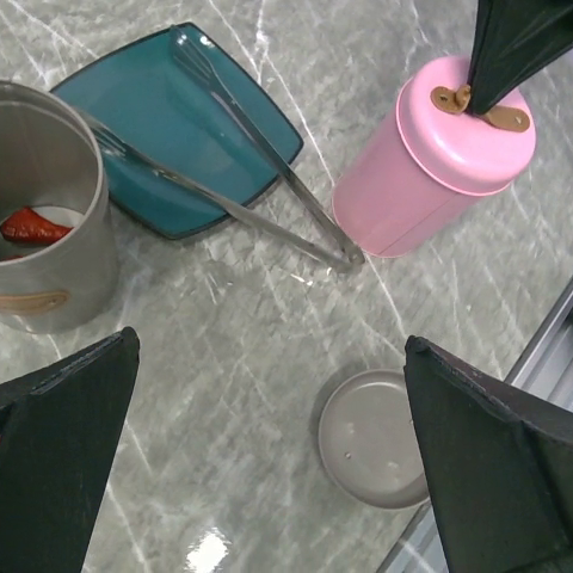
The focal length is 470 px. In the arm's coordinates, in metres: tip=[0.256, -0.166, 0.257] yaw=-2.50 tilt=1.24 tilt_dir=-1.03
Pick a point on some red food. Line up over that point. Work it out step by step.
Red food: pixel (30, 226)
Going straight down, the gripper lands at: (197, 412)
Error right in the picture ~ -0.138 m
Error up in the picture ~ 0.128 m
Picture right, in the arm's axes = (cos(yaw), sin(yaw)) = (cos(-2.50), sin(-2.50)) = (-0.801, -0.598)
Picture up, in the arm's axes = (-sin(yaw), cos(yaw)) = (0.598, -0.801)
Move = error right * picture right + error up * picture up = -0.138 * (-0.801, -0.598) + 0.128 * (0.598, -0.801) = (0.187, -0.020) m
Target = tip + move = (0.256, -0.166) + (0.187, -0.020) = (0.443, -0.186) m
Length of the move = sqrt(0.187**2 + (-0.020)**2) = 0.188 m
Lined up to begin with (within 0.02 m)? 0.188 >= 0.02, so no
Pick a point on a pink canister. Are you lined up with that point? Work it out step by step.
Pink canister: pixel (410, 191)
Going straight down, the gripper lands at: (197, 412)
Error right in the picture ~ 0.138 m
Error up in the picture ~ 0.158 m
Picture right, in the arm's axes = (cos(yaw), sin(yaw)) = (cos(-2.50), sin(-2.50)) = (-0.801, -0.598)
Picture up, in the arm's axes = (-sin(yaw), cos(yaw)) = (0.598, -0.801)
Move = error right * picture right + error up * picture up = 0.138 * (-0.801, -0.598) + 0.158 * (0.598, -0.801) = (-0.016, -0.209) m
Target = tip + move = (0.256, -0.166) + (-0.016, -0.209) = (0.240, -0.375) m
Length of the move = sqrt((-0.016)**2 + (-0.209)**2) = 0.210 m
Lined up (within 0.02 m)? 0.210 >= 0.02, so no
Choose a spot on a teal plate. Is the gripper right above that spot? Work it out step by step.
Teal plate: pixel (164, 108)
Going straight down, the gripper lands at: (197, 412)
Error right in the picture ~ -0.052 m
Error up in the picture ~ 0.266 m
Picture right, in the arm's axes = (cos(yaw), sin(yaw)) = (cos(-2.50), sin(-2.50)) = (-0.801, -0.598)
Picture up, in the arm's axes = (-sin(yaw), cos(yaw)) = (0.598, -0.801)
Move = error right * picture right + error up * picture up = -0.052 * (-0.801, -0.598) + 0.266 * (0.598, -0.801) = (0.201, -0.182) m
Target = tip + move = (0.256, -0.166) + (0.201, -0.182) = (0.457, -0.348) m
Length of the move = sqrt(0.201**2 + (-0.182)**2) = 0.271 m
Lined up (within 0.02 m)? 0.271 >= 0.02, so no
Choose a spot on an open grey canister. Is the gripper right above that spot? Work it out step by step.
Open grey canister: pixel (50, 273)
Going straight down, the gripper lands at: (197, 412)
Error right in the picture ~ -0.095 m
Error up in the picture ~ 0.057 m
Picture right, in the arm's axes = (cos(yaw), sin(yaw)) = (cos(-2.50), sin(-2.50)) = (-0.801, -0.598)
Picture up, in the arm's axes = (-sin(yaw), cos(yaw)) = (0.598, -0.801)
Move = error right * picture right + error up * picture up = -0.095 * (-0.801, -0.598) + 0.057 * (0.598, -0.801) = (0.110, 0.011) m
Target = tip + move = (0.256, -0.166) + (0.110, 0.011) = (0.366, -0.155) m
Length of the move = sqrt(0.110**2 + 0.011**2) = 0.111 m
Lined up (within 0.02 m)? 0.111 >= 0.02, so no
